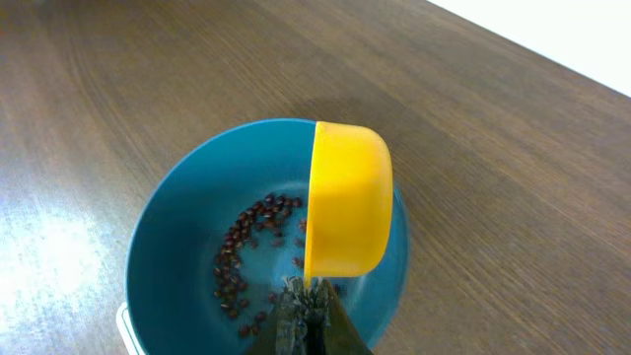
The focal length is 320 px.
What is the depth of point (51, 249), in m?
0.328
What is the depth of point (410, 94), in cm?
34.6
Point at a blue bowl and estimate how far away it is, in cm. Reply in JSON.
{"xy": [252, 162], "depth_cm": 24.7}
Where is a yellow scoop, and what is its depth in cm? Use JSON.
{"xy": [349, 215], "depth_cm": 9.3}
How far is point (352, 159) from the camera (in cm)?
9.7
